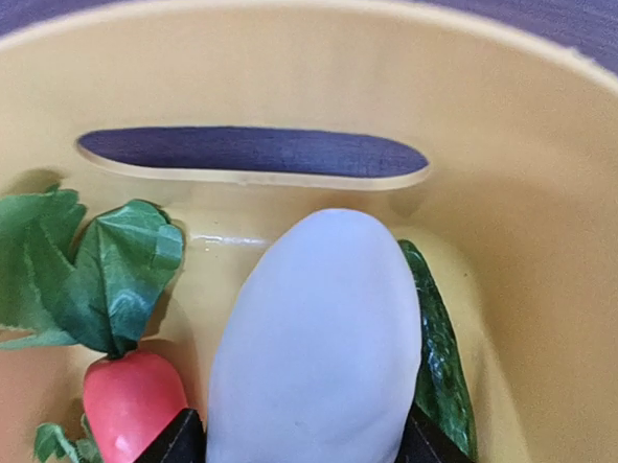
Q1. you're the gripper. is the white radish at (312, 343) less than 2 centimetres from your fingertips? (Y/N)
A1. N

